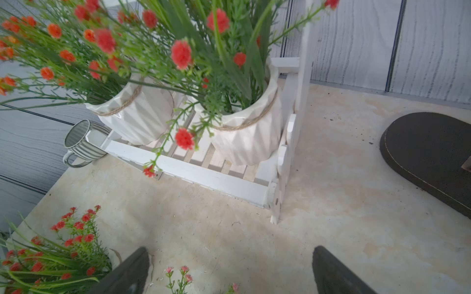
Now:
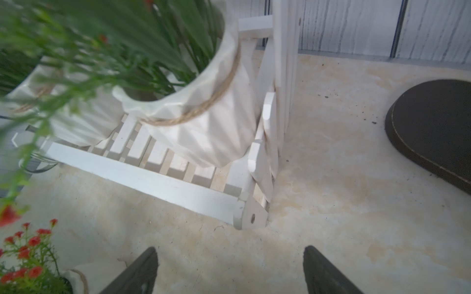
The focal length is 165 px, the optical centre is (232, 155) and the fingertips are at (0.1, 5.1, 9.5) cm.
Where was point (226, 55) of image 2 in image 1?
[272, 91]
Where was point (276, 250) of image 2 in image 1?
[286, 244]
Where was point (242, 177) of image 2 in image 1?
[269, 173]
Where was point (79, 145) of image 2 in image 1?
[133, 143]
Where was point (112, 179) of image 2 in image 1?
[163, 170]
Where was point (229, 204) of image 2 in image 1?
[260, 191]
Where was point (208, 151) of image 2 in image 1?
[248, 150]
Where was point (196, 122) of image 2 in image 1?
[247, 129]
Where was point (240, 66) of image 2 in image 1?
[277, 97]
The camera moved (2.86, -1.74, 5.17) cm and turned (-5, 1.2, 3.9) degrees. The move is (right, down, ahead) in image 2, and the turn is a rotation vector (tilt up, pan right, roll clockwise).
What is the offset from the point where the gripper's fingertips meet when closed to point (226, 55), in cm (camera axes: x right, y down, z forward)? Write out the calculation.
Same point in image 1: (272, 91)
Lens distortion: small
With the camera's turn undone = (272, 91) rotated by (5, -1.2, -3.9) degrees = (265, 72)
Parallax in x = 265 − 226 = 39 px
Pixels from centre = 265 − 232 = 33 px
Depth = (focal length × move right − pixels from centre × move ahead) ÷ parallax = (165 × 2.86 − 33 × 5.17) ÷ 39 = (471.9 − 170.61) ÷ 39 = 301.29 ÷ 39 = 7.7 cm
Right of the camera ≈ -0.3 cm
Down from the camera ≈ -4.4 cm
Offset = (right, down, depth) − fingertips = (-0.3, -4.4, 7.7) − (0.1, 5.1, 9.5) = (-0.4, -9.5, -1.8) cm
Is that point where the fingertips would close? no
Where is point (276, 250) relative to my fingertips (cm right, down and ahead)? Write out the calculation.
Same point in image 1: (286, 244)
Lens distortion: small
With the camera's turn undone = (286, 244) rotated by (5, -1.2, -3.9) degrees = (285, 222)
Parallax in y = 222 − 250 = -28 px
Pixels from centre = 222 − 155 = 67 px
Depth = (focal length × move down − pixels from centre × move ahead) ÷ parallax = (165 × (-1.74) − 67 × 5.17) ÷ (-28) = (-287.1 − 346.39) ÷ (-28) = -633.49 ÷ (-28) = 22.6 cm
Right of the camera ≈ 6.1 cm
Down from the camera ≈ 12.1 cm
Offset = (right, down, depth) − fingertips = (6.1, 12.1, 22.6) − (0.1, 5.1, 9.5) = (6.0, 7.0, 13.1) cm
Is that point where the fingertips would close? no
